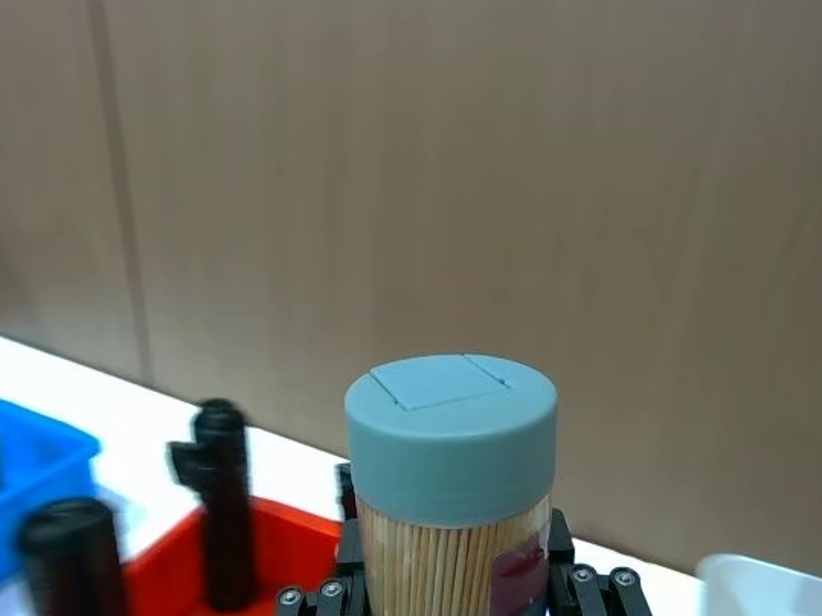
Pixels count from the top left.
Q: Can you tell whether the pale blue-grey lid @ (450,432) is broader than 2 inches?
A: No.
